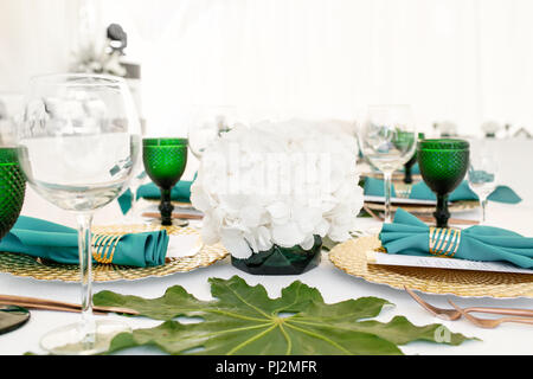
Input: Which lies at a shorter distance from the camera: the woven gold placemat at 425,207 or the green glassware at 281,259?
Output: the green glassware
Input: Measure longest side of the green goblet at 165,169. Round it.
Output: ~0.13 m
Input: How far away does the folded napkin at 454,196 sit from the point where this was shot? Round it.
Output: ~1.33 m
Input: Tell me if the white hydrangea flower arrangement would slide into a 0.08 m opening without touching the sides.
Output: no
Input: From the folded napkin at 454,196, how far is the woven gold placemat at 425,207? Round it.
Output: ~0.08 m
